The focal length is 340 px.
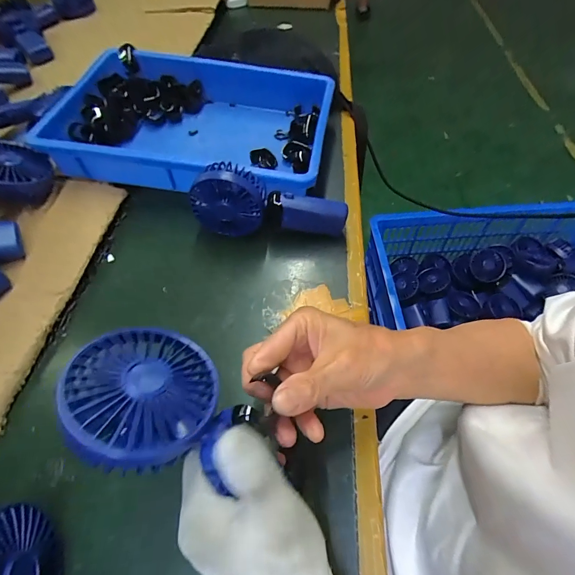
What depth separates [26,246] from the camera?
40.9cm

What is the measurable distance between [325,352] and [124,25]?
3.378 ft

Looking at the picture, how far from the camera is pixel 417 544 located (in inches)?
12.14

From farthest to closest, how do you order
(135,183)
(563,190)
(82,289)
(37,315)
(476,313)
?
(563,190) → (476,313) → (135,183) → (82,289) → (37,315)

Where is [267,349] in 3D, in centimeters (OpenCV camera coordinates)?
(-1.4, 4.4, 23.8)

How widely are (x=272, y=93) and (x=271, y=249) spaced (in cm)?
28.9

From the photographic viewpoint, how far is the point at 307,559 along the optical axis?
0.589ft

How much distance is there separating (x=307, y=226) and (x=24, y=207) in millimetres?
369

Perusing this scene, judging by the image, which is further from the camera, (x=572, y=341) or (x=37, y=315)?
(x=37, y=315)

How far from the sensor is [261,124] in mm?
565

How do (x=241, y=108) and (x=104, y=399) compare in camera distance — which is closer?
(x=104, y=399)

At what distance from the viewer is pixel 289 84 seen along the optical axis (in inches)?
20.59

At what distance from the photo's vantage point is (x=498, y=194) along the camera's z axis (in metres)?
1.643

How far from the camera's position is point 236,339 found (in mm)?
348

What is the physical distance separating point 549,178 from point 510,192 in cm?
19.9

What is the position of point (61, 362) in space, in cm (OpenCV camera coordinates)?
(-23.1, 7.7, 34.3)

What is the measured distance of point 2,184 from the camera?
0.393m

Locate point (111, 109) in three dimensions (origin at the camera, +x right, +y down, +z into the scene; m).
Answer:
(-0.251, -0.254, 0.482)

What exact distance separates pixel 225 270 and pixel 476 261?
76.2 cm

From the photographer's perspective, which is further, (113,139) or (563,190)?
(563,190)

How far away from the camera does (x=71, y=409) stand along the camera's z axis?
17.6 centimetres

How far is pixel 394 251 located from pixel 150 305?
0.763m

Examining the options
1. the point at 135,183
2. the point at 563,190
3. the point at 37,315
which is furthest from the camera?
the point at 563,190
